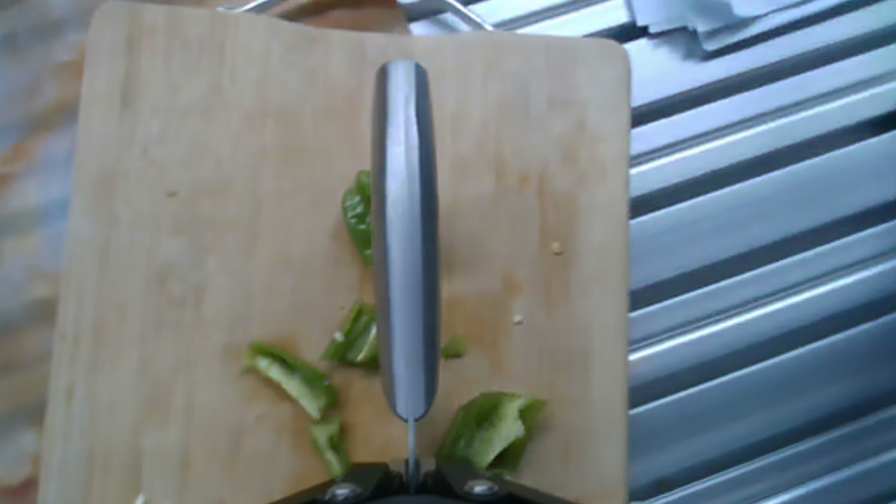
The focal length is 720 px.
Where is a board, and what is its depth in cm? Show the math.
Location: (211, 263)
Edges: (63, 282), (626, 319)
Apparent size = sqrt((626 - 63)^2 + (319 - 282)^2) = 564 px
Real size ≈ 23.4 cm
Distance = focal length * real size / apparent size = 720 * 23.4 / 564 = 29.9 cm
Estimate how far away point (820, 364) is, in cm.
33.0
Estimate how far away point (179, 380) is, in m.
0.29
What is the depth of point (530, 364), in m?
0.30
